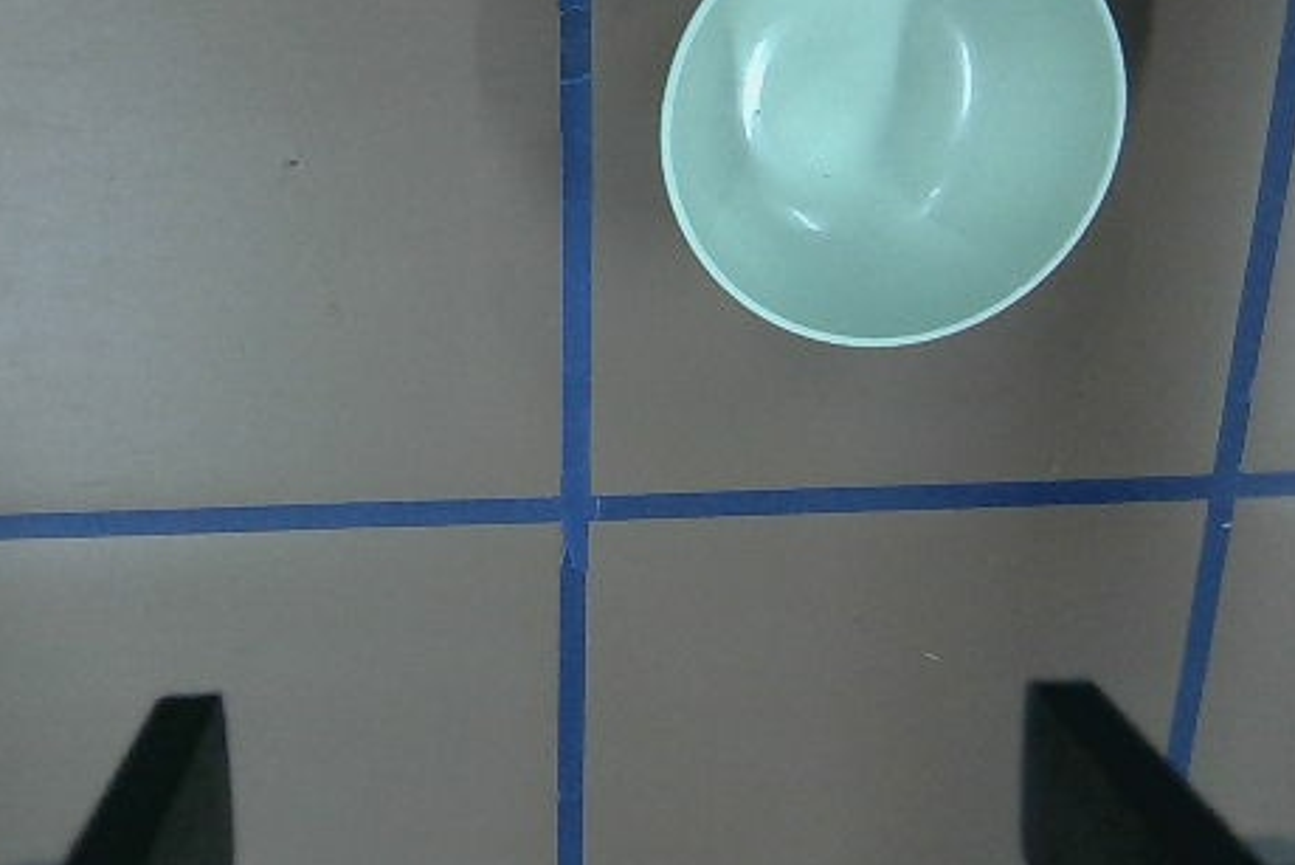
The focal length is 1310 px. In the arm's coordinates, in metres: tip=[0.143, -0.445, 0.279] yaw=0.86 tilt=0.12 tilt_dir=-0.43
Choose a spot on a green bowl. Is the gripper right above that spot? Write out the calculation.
Green bowl: at (893, 116)
Going straight down, the gripper lands at: (526, 222)
Error right in the image ~ 0.121 m
Error up in the image ~ 0.033 m
Image right, in the arm's axes = (cos(yaw), sin(yaw)) = (cos(0.86), sin(0.86)) = (0.652, 0.758)
Image up, in the arm's axes = (-sin(yaw), cos(yaw)) = (-0.758, 0.652)
Move = error right * image right + error up * image up = 0.121 * (0.652, 0.758) + 0.033 * (-0.758, 0.652) = (0.054, 0.113) m
New position = tip + move = (0.143, -0.445) + (0.054, 0.113) = (0.197, -0.332) m
Length of the move = sqrt(0.054**2 + 0.113**2) = 0.125 m
Lined up (within 0.02 m)? 0.125 >= 0.02, so no
